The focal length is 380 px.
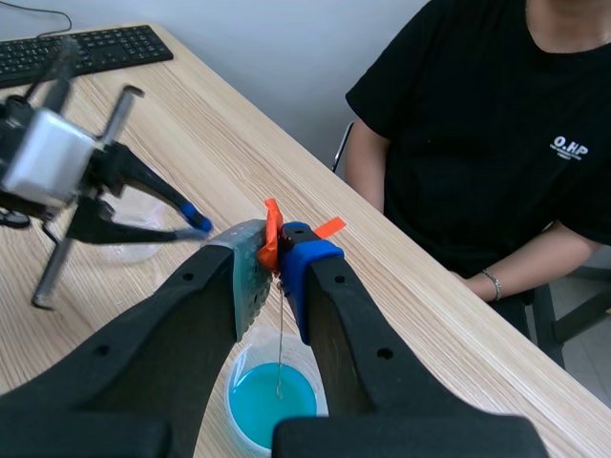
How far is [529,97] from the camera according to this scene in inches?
21.58

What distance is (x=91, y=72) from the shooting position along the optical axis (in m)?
0.651

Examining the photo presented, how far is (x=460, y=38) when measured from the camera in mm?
571

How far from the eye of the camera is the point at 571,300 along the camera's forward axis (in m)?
1.423

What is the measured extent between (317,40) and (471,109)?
0.417m

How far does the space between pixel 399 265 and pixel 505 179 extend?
0.258m

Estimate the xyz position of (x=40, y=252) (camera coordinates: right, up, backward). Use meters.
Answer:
(-0.311, -0.029, -0.424)

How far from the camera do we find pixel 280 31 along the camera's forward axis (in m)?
0.826

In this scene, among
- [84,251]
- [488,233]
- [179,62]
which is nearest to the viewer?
[84,251]

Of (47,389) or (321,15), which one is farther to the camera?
(321,15)

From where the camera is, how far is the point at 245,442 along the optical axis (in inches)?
11.12

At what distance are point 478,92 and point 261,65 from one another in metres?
0.516

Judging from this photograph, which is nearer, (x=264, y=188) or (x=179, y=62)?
(x=264, y=188)

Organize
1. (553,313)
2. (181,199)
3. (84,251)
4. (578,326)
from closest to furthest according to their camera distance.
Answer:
1. (181,199)
2. (84,251)
3. (578,326)
4. (553,313)

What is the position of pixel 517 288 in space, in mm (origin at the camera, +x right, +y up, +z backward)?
(369, -109, -661)

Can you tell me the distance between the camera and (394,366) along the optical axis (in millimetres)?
63

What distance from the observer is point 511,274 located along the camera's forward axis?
0.660 meters

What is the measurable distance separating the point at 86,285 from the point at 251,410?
0.753 feet

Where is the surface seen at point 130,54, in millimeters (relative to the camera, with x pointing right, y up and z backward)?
(-339, 324, -692)

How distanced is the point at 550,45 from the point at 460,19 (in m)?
0.134

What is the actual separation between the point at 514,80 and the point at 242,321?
59.6 centimetres

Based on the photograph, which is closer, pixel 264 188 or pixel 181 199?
pixel 181 199

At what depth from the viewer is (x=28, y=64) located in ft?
2.011
